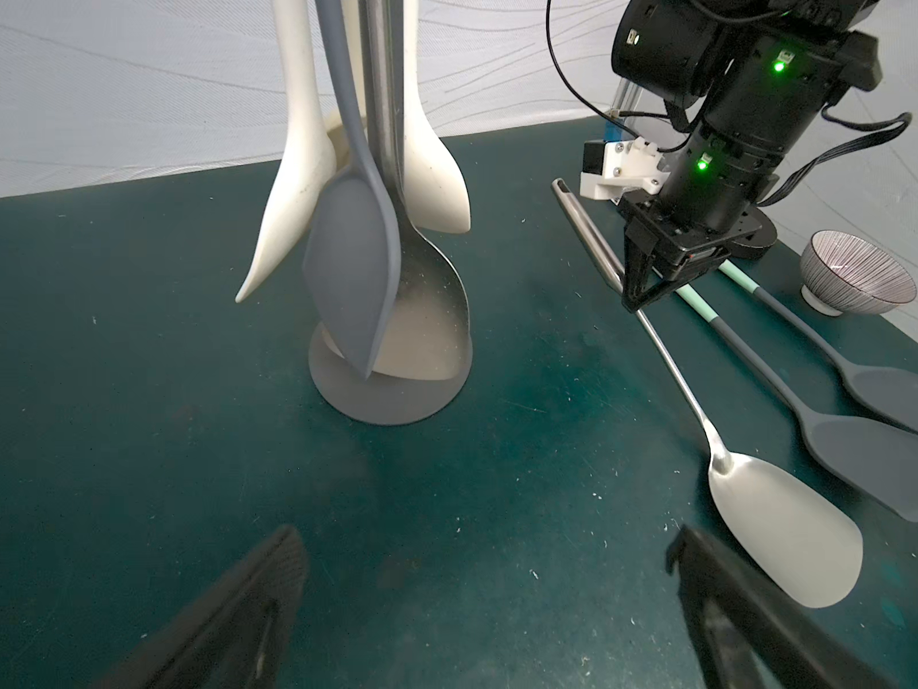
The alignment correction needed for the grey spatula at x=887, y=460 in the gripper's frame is 32.3cm right and 14.0cm down.
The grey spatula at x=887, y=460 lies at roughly 31.2cm from the camera.
